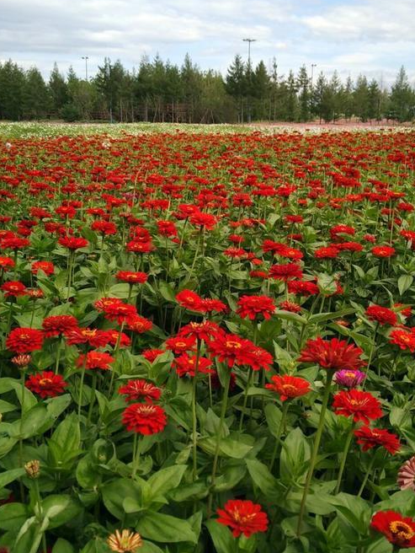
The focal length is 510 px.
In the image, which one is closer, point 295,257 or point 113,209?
point 295,257

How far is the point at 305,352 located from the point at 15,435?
113 centimetres

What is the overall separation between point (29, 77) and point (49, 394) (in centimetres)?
7114

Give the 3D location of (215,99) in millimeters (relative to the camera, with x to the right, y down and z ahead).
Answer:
(866, -20167, 56971)

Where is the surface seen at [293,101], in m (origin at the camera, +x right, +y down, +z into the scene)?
(10.55, -21.47, 61.02)

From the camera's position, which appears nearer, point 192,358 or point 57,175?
point 192,358

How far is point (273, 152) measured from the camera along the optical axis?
12123 millimetres

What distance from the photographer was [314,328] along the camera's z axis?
9.88ft

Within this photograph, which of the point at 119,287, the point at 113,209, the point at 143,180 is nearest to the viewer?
the point at 119,287

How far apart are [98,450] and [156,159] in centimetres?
700

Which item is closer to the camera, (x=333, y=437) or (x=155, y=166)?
(x=333, y=437)

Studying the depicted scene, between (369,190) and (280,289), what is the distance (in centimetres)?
381

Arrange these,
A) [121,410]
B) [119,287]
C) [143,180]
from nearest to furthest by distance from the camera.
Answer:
[121,410] → [119,287] → [143,180]

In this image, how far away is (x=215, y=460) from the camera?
69.5 inches

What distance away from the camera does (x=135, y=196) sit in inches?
269

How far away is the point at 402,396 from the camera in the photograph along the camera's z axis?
2.59m

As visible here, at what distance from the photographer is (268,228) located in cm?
493

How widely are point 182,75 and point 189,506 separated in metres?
63.8

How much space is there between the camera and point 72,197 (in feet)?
22.7

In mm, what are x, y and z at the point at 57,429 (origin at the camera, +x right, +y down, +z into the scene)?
(-558, 568, 1932)

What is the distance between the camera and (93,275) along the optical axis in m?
3.70

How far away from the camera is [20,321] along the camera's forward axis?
9.17 feet

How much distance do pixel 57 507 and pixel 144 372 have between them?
0.97 metres
